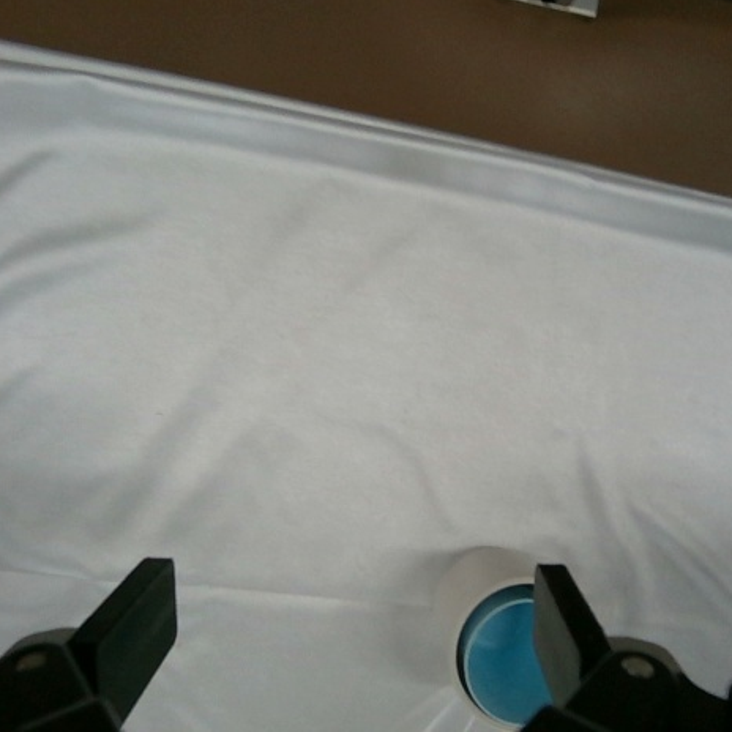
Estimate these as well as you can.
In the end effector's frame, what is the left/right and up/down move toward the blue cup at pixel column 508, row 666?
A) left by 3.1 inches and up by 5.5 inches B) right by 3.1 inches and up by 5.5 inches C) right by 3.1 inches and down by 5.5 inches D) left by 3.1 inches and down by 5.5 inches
C)

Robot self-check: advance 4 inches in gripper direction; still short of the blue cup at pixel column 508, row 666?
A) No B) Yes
B)

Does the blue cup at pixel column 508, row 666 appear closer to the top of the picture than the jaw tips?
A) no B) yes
A)

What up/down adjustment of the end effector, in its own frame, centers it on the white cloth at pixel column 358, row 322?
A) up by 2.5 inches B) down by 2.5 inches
A)

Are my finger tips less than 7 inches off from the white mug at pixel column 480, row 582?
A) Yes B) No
B)

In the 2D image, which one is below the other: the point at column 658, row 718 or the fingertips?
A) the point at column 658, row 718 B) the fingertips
A)

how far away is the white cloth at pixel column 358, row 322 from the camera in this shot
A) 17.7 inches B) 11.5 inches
A)

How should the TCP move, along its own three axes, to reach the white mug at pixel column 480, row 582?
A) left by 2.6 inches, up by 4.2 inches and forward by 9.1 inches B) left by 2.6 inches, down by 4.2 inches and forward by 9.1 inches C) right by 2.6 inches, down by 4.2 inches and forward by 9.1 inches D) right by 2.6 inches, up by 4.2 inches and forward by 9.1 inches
C)

